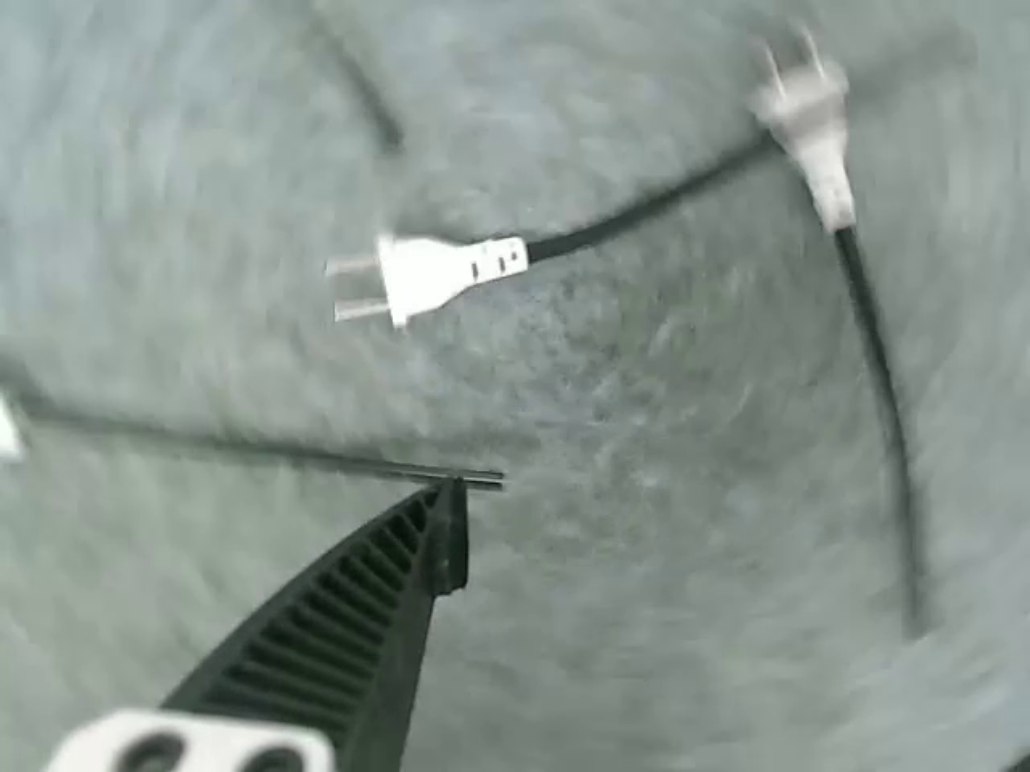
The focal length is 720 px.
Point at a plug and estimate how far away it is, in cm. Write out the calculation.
Pixel: (427, 272)
Edges: (411, 239), (441, 306)
Span in the image = sqrt((441 - 411)**2 + (306 - 239)**2) = 73 px
True span ~ 2.0 cm
Distance = focal length * true span / span in the image = 720 * 2.0 / 73 = 19.7 cm
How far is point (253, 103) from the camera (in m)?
0.198
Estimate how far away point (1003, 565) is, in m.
0.220
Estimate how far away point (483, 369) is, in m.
0.205
